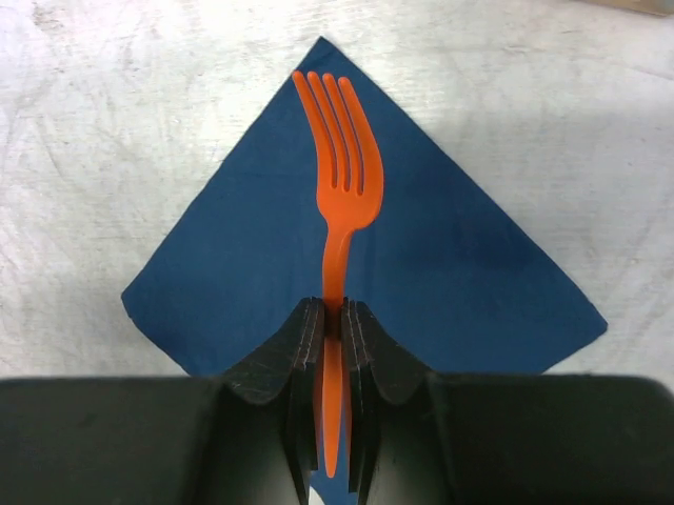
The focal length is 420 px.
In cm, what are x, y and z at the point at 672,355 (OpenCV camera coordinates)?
(16.7, 5.1, 20.3)

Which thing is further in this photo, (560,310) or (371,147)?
(560,310)

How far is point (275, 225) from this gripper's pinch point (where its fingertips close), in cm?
9.0

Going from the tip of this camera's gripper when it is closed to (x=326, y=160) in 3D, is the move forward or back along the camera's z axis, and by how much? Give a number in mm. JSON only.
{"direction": "back", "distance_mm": 23}

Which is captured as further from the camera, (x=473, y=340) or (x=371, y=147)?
(x=473, y=340)

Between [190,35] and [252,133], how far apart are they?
60mm

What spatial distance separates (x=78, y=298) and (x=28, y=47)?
151mm

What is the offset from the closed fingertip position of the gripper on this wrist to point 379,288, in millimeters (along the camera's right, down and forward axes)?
(27, 1, 74)

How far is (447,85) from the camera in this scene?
0.639 feet

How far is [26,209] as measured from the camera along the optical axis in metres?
0.261

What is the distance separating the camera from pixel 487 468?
2.9cm

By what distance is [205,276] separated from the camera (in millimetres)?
244

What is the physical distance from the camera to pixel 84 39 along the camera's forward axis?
0.741ft

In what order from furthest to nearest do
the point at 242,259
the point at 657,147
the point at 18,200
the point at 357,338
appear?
1. the point at 18,200
2. the point at 242,259
3. the point at 657,147
4. the point at 357,338

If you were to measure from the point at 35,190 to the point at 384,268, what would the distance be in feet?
0.729

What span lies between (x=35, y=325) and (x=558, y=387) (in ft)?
1.111

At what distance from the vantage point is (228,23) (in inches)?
8.21

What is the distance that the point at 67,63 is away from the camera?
23.1 centimetres

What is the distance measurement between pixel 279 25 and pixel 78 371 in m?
0.260

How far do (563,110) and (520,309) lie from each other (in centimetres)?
9.7

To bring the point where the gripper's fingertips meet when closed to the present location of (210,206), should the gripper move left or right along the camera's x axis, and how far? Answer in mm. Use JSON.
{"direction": "left", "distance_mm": 67}

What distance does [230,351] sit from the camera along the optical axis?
0.829 feet

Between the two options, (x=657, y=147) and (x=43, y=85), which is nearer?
(x=657, y=147)

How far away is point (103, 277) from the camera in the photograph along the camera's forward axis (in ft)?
0.858

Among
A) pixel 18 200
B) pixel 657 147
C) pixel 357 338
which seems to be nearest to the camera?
pixel 357 338

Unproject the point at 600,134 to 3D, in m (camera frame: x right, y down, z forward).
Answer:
(0.121, -0.053, 0.187)

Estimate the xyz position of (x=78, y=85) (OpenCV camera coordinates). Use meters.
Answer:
(-0.146, -0.094, 0.233)
